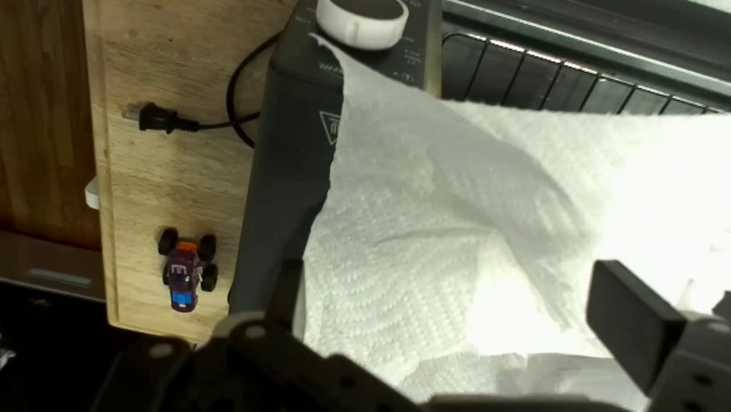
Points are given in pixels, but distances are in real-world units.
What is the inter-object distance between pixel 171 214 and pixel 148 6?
203 millimetres

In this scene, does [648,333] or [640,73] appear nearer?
[648,333]

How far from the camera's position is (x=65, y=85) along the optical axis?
1479 millimetres

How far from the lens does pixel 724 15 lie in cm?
36.4

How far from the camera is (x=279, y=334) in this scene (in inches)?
4.43

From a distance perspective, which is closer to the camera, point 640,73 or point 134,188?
point 640,73

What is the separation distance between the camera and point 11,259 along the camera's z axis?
1.709 m

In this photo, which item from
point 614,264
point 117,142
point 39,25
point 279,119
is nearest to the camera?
point 614,264

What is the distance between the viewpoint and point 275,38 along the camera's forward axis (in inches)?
16.25

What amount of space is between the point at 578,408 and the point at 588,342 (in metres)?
0.111

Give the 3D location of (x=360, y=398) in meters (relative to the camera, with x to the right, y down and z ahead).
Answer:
(-0.001, 0.032, 0.086)

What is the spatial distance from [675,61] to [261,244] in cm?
29.8

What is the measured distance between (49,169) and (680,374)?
189.7cm

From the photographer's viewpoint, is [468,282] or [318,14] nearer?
[468,282]

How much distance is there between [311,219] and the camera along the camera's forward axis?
0.863ft

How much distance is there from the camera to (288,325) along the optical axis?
0.121m

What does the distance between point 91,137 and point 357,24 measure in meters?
1.583

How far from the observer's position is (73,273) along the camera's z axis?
173.0cm

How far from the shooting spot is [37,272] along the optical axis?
169.4cm

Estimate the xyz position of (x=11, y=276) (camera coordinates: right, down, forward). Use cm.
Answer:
(-113.1, 22.7, 164.8)

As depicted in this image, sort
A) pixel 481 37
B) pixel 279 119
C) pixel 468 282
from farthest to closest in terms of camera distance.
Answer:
pixel 481 37, pixel 279 119, pixel 468 282

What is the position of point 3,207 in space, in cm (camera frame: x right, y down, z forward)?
(-123.8, 0.6, 176.6)

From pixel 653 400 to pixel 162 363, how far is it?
0.087 metres
